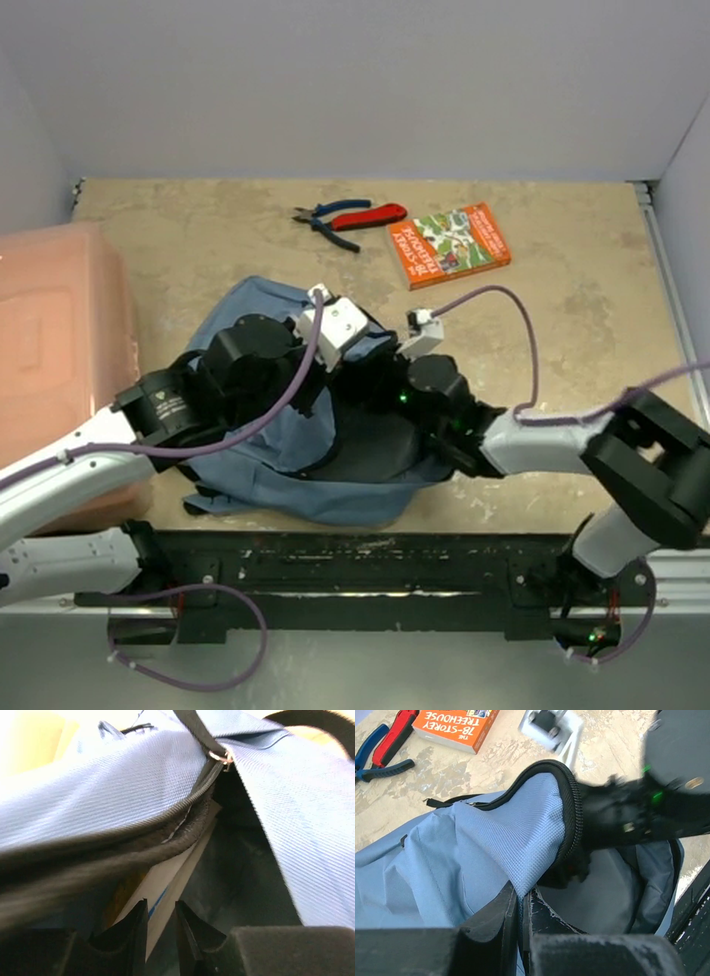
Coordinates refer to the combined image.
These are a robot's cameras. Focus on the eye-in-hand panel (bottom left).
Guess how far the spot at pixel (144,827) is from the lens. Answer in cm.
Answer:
8.1 cm
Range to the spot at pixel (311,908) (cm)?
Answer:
8.6 cm
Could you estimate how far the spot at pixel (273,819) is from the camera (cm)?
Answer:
9.8 cm
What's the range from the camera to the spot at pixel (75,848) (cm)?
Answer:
6.6 cm
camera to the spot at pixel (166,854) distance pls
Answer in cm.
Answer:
8.6 cm
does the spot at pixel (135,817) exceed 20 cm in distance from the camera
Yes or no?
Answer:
no
